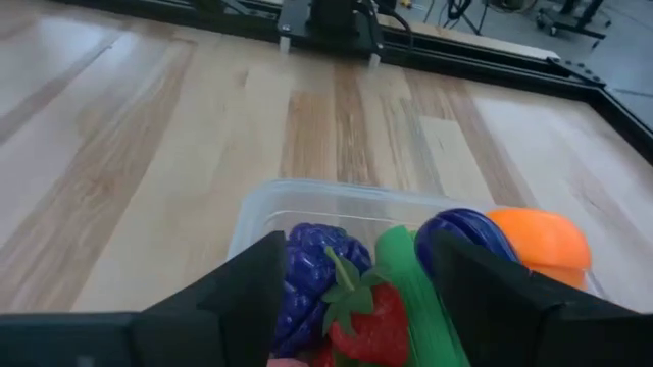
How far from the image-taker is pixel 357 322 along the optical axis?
0.12 meters

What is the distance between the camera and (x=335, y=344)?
0.13m

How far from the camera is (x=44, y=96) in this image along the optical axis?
0.828 feet

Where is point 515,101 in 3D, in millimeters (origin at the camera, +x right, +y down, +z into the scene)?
(235, -105, 413)

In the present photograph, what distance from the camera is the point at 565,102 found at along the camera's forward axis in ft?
1.46

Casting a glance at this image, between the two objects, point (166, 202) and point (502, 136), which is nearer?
point (166, 202)

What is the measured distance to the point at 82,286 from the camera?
162 millimetres

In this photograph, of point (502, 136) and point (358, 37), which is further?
point (358, 37)

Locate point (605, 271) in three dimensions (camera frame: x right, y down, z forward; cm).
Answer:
(20.3, 6.3, 24.0)

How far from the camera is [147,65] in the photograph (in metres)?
0.31

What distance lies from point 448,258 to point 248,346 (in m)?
0.06

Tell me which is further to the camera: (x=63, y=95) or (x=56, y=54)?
(x=56, y=54)

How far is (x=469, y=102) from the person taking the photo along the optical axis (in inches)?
15.18

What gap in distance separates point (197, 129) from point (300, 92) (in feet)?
0.37

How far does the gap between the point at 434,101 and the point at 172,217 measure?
0.967 ft

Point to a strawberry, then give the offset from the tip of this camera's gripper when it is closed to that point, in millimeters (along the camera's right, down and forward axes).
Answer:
(365, 324), offset (3, 33, 12)

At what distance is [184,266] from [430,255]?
0.427 feet

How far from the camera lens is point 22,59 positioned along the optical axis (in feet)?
0.91
